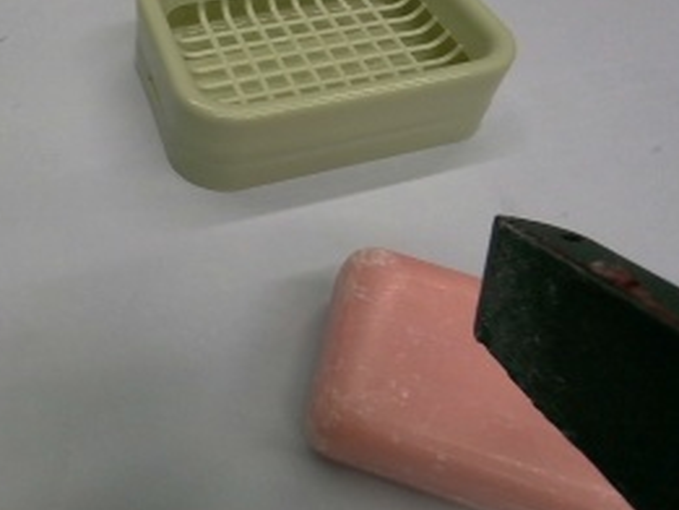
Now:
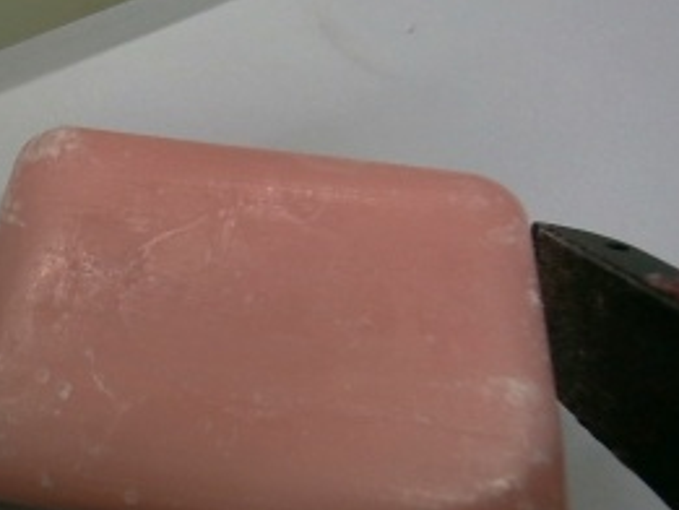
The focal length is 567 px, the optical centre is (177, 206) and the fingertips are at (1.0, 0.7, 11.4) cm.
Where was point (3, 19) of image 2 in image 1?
[299, 163]
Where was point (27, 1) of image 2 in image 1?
[317, 154]
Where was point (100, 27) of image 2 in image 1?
[353, 176]
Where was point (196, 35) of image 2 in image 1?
[418, 192]
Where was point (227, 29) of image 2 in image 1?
[439, 192]
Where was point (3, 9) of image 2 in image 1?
[302, 157]
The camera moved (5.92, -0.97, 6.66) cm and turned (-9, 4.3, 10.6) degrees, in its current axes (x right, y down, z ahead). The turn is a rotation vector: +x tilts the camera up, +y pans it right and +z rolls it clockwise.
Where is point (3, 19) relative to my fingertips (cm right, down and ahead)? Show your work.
Same point in image 1: (299, 163)
Lens distortion: small
With the camera's turn undone = (299, 163) rotated by (9, -4.3, -10.6) degrees = (240, 55)
Parallax in x = 240 − 3 = 237 px
Pixels from centre = 240 − 177 = 63 px
Depth = (focal length × move right − pixels from centre × move ahead) / parallax = (567 × 5.92 − 63 × 6.66) / 237 = (3356.64 − 419.58) / 237 = 2937.06 / 237 = 12.4 cm
Right of the camera = (x − centre x) × depth / focal length = (3 − 177) × 12.4 / 567 = -3.8 cm
Down from the camera = (y − centre y) × depth / focal length = (19 − 206) × 12.4 / 567 = -4.1 cm
From the fingertips = (right, down, depth) − fingertips = (-3.8, -4.1, 12.4) − (1.0, 0.7, 11.4) = (-4.8, -4.8, 1.0) cm
Between the fingers? no
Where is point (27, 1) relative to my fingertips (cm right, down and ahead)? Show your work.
Same point in image 1: (317, 154)
Lens distortion: small
With the camera's turn undone = (317, 154) rotated by (9, -4.3, -10.6) degrees = (256, 42)
Parallax in x = 256 − 27 = 229 px
Pixels from centre = 256 − 177 = 79 px
Depth = (focal length × move right − pixels from centre × move ahead) / parallax = (567 × 5.92 − 79 × 6.66) / 229 = (3356.64 − 526.14) / 229 = 2830.5 / 229 = 12.4 cm
Right of the camera = (x − centre x) × depth / focal length = (27 − 177) × 12.4 / 567 = -3.3 cm
Down from the camera = (y − centre y) × depth / focal length = (1 − 206) × 12.4 / 567 = -4.5 cm
From the fingertips = (right, down, depth) − fingertips = (-3.3, -4.5, 12.4) − (1.0, 0.7, 11.4) = (-4.3, -5.2, 1.0) cm
Between the fingers? no
